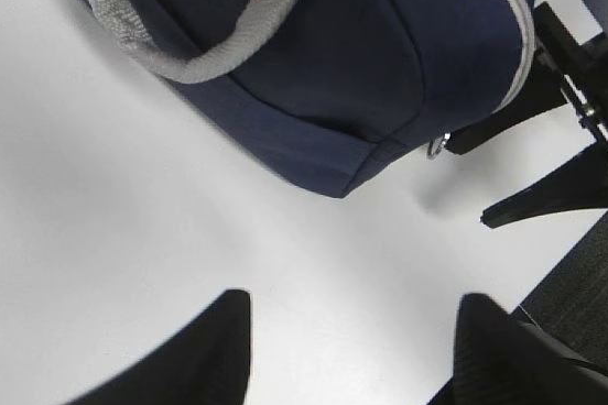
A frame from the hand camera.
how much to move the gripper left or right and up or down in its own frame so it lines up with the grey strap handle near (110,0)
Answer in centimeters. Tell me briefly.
Move 11 cm left and 7 cm up.
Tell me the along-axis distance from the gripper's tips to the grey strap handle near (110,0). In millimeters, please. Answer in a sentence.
Depth-wise, along the approach, the grey strap handle near (110,0) lies in front of the fingers by 156 mm.
